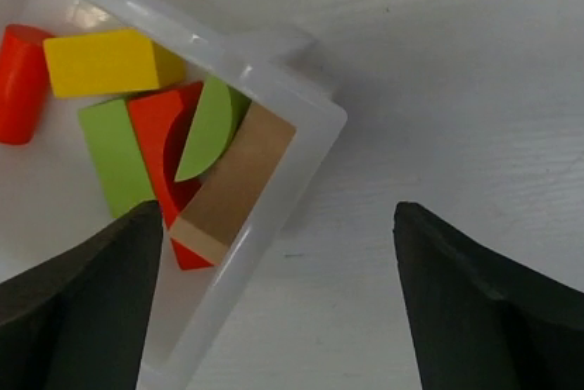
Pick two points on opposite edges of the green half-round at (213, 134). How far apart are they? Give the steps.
Actual span ≈ 1.7 cm
Edge pixels: (190, 127), (230, 140)
Apparent span = √((230 − 190)² + (140 − 127)²) = 42 px
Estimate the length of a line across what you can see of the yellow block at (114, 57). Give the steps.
Actual span ≈ 2.5 cm
Edge pixels: (111, 29), (119, 94)
Apparent span = √((119 − 111)² + (94 − 29)²) = 65 px
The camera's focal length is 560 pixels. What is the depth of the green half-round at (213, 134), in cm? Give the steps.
Distance = focal length × actual span ÷ apparent span = 560 × 1.7 ÷ 42 = 22.7 cm
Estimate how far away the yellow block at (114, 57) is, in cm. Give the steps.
Distance = focal length × actual span ÷ apparent span = 560 × 2.5 ÷ 65 = 21.5 cm
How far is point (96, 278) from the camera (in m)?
0.097
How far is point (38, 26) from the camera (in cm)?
22.6
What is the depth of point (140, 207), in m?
0.140
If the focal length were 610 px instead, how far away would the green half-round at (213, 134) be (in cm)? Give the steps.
Distance = focal length × actual span ÷ apparent span = 610 × 1.7 ÷ 42 = 24.7 cm
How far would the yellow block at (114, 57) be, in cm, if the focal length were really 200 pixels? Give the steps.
Distance = focal length × actual span ÷ apparent span = 200 × 2.5 ÷ 65 = 7.7 cm
